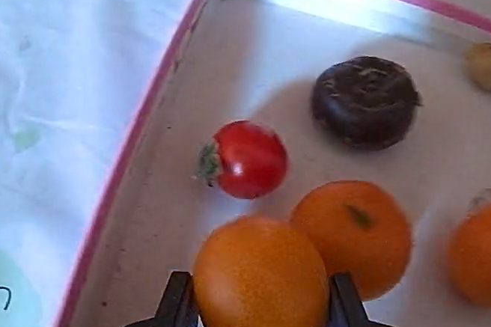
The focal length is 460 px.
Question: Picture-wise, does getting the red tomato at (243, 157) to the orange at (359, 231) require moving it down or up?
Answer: Down

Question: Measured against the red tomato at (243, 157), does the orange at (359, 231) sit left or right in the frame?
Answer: Right

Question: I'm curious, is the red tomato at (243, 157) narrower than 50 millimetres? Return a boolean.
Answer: True

